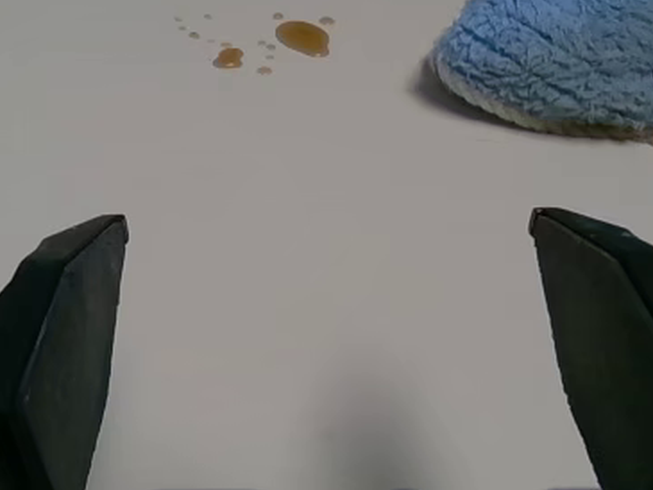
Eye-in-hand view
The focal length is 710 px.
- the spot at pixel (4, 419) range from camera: 7 cm
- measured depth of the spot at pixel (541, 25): 28 cm
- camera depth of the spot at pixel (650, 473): 9 cm
